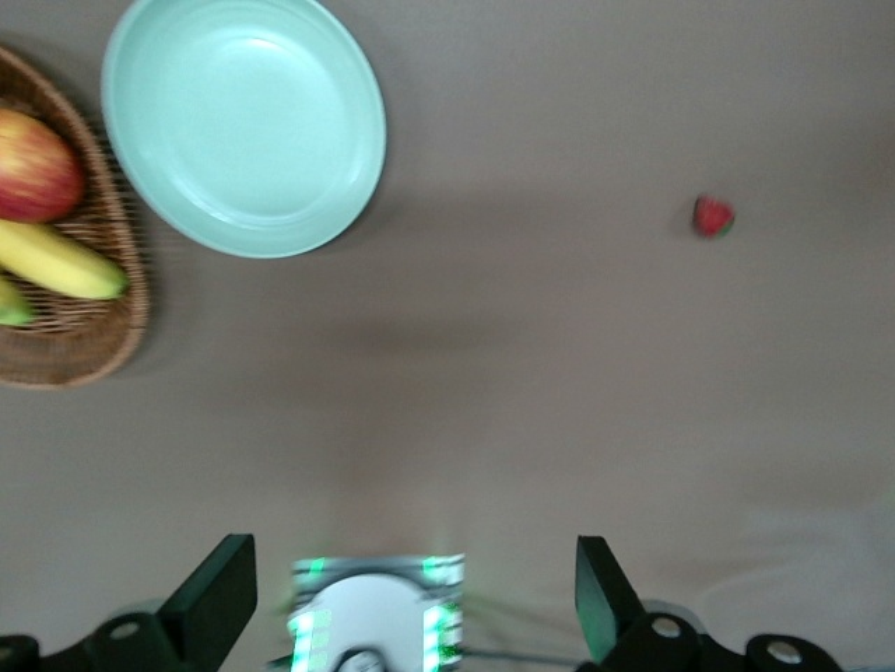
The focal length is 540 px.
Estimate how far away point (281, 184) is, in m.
0.431
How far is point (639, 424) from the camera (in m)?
0.568
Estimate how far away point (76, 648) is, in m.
0.105
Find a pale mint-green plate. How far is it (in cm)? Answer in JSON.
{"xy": [244, 111], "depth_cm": 40.7}
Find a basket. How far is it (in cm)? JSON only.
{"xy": [79, 339], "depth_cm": 47.3}
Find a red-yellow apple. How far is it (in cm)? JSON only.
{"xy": [42, 174], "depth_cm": 36.6}
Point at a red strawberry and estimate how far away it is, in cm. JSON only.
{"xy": [713, 216], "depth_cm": 46.0}
